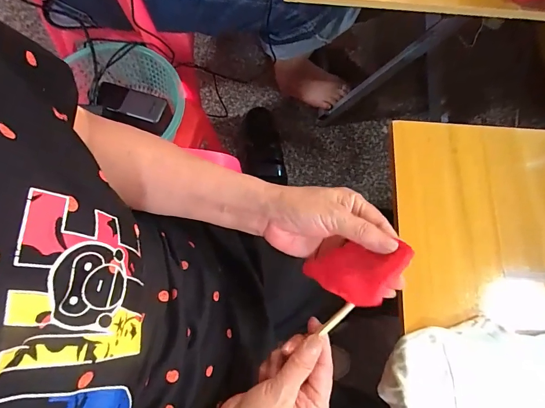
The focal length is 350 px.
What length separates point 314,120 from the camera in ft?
3.190

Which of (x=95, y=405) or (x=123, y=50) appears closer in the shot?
(x=95, y=405)

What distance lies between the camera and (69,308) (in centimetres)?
20.1

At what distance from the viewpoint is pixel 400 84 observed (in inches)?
32.94

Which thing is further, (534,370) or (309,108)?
(309,108)

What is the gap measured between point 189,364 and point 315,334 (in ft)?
0.374

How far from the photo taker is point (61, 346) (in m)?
0.197

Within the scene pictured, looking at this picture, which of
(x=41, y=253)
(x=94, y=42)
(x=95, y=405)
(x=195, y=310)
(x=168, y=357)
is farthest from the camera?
(x=94, y=42)

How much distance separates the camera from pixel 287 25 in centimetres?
62.1

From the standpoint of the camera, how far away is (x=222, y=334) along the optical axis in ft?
1.169

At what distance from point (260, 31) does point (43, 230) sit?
1.868 feet

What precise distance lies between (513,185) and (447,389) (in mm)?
261

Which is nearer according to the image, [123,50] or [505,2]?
[505,2]

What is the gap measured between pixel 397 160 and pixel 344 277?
22.1 centimetres

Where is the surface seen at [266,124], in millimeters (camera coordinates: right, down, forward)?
(-16, -224, 1004)

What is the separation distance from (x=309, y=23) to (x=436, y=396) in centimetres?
57.0

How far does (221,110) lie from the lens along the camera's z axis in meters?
1.016

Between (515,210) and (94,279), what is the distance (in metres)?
0.477

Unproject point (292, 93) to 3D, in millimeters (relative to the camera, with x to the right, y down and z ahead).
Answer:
(57, -312, 1002)

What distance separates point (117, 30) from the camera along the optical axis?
25.70 inches

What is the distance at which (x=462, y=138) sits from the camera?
43.3 centimetres

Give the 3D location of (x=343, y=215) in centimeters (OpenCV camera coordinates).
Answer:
(6.1, 1.0, 30.7)

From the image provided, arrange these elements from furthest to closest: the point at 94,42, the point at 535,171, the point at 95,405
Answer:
the point at 94,42 → the point at 535,171 → the point at 95,405
